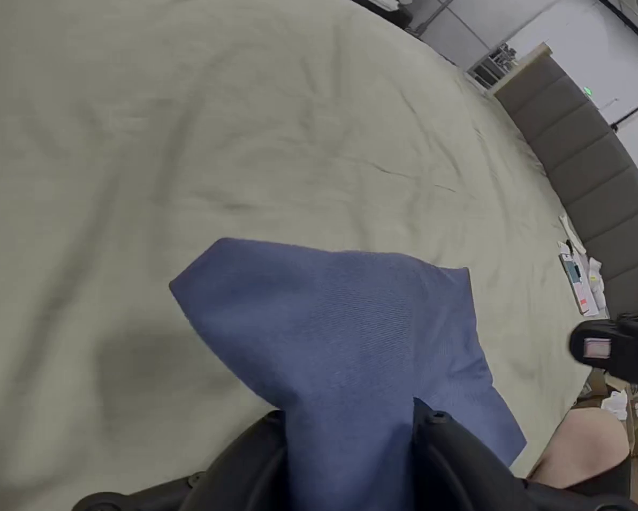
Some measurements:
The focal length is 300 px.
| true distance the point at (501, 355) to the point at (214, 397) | 292 mm |
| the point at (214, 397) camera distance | 143 mm |
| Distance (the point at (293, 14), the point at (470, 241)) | 483 mm |
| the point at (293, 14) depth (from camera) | 430 mm |
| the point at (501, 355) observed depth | 281 mm |
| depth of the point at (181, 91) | 226 mm |
